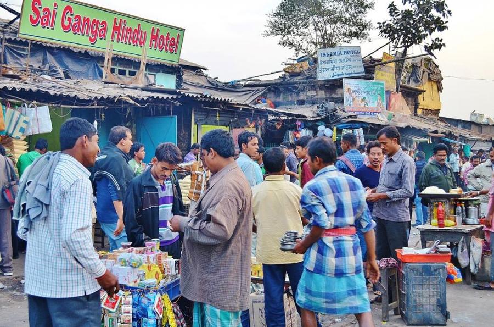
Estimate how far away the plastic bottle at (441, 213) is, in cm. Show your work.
Endpoints: (440, 202), (440, 227)
Actual size ≈ 38.7 cm
Size in the image = 227 − 202 = 25 px
Focal length ≈ 450 px
Distance = focal length × actual size / size in the image = 450 × 38.7 / 25 = 696.6 cm
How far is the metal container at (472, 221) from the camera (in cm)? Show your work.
Endpoints: (464, 221), (479, 222)
Actual size ≈ 23.2 cm
Size in the image = √((479 − 464)² + (222 − 221)²) = 15 px
Distance = focal length × actual size / size in the image = 450 × 23.2 / 15 = 696.0 cm
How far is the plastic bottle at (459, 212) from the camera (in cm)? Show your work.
Endpoints: (459, 202), (459, 225)
Actual size ≈ 36.5 cm
Size in the image = 225 − 202 = 23 px
Distance = focal length × actual size / size in the image = 450 × 36.5 / 23 = 714.1 cm
